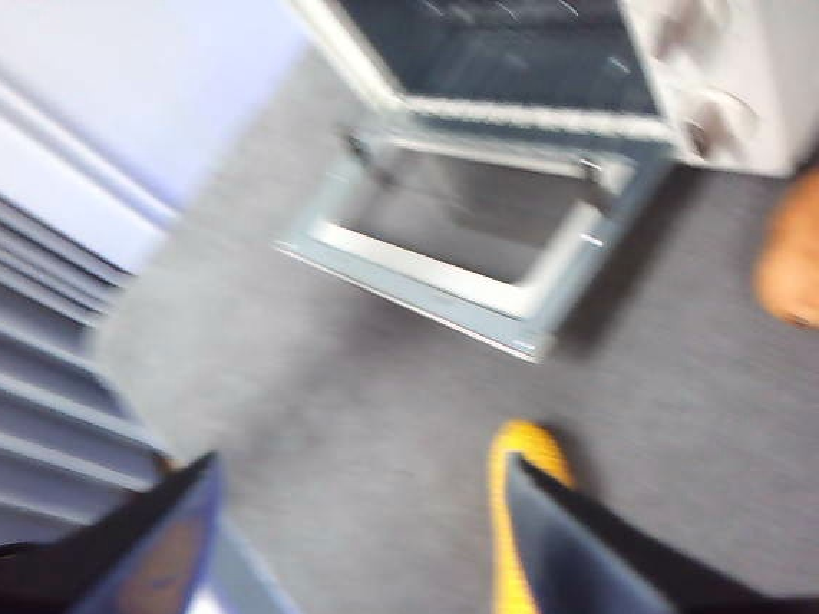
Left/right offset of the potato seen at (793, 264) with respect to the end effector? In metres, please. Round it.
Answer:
right by 0.20 m
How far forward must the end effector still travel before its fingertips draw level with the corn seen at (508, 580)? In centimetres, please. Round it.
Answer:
16 cm
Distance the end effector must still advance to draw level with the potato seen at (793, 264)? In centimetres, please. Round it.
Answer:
19 cm
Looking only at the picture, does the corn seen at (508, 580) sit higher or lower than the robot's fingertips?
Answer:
lower
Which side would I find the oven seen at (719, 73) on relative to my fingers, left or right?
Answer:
right
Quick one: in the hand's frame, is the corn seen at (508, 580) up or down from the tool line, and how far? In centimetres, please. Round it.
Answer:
down by 17 cm
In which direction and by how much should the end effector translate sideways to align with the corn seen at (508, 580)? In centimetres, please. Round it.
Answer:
right by 7 cm
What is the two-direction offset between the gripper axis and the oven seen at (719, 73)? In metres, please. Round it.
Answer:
right by 0.17 m, then up by 0.08 m
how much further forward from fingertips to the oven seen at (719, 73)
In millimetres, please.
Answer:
227 mm
